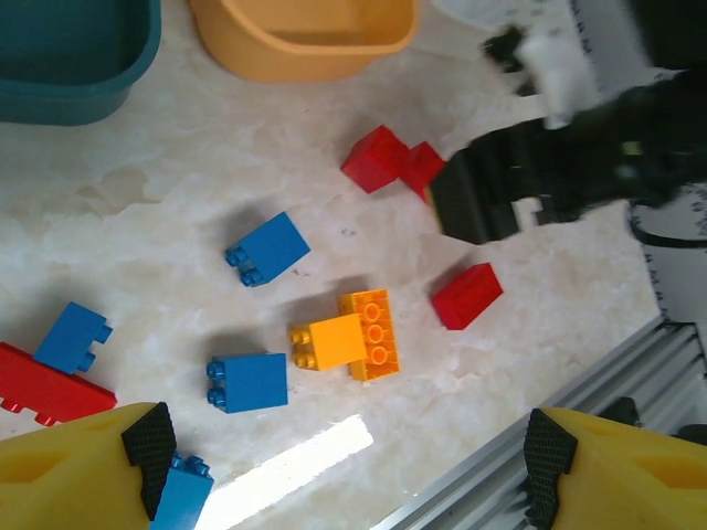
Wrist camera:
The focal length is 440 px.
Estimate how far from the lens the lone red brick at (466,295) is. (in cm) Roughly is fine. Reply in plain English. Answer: The distance from the camera to the lone red brick at (466,295) is 37 centimeters.
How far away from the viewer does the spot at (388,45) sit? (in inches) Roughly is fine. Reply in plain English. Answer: Relative to the camera, the spot at (388,45) sits at a depth of 12 inches.
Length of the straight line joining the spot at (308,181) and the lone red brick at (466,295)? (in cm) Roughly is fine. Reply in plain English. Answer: A straight line from the spot at (308,181) to the lone red brick at (466,295) would be 16 centimeters long.
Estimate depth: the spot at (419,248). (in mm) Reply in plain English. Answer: The distance between the lens and the spot at (419,248) is 377 millimeters.
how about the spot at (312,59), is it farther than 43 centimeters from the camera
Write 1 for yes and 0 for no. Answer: 0
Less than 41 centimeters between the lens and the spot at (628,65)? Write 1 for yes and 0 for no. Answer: 0
